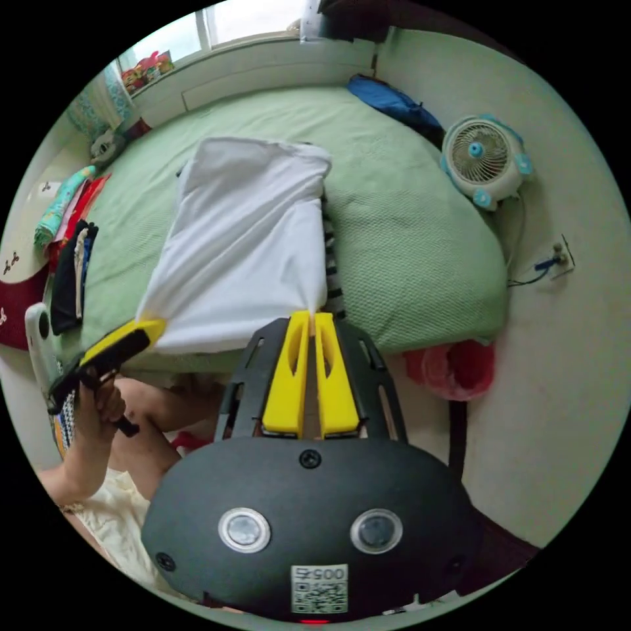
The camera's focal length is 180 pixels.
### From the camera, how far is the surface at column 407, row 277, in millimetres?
305 millimetres or so.

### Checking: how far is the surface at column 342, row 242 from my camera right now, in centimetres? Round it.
That's 32 centimetres.

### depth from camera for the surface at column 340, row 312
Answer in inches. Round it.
It's roughly 11 inches from the lens.

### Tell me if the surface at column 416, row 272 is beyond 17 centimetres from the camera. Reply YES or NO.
YES

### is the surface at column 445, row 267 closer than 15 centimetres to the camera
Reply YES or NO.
NO

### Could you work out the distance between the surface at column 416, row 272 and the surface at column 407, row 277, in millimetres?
About 22 millimetres apart.

